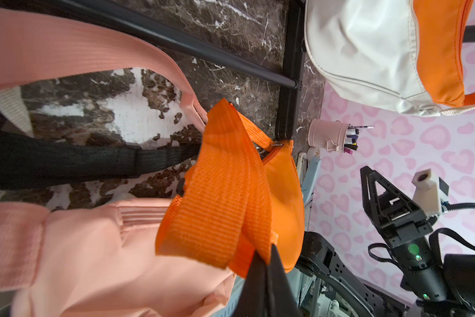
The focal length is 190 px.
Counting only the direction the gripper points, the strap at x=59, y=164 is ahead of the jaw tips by 5.8 cm.
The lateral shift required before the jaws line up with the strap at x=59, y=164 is 15.1 cm to the left.
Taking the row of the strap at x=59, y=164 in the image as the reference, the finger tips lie below it.
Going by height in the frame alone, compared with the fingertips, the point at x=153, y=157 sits higher.
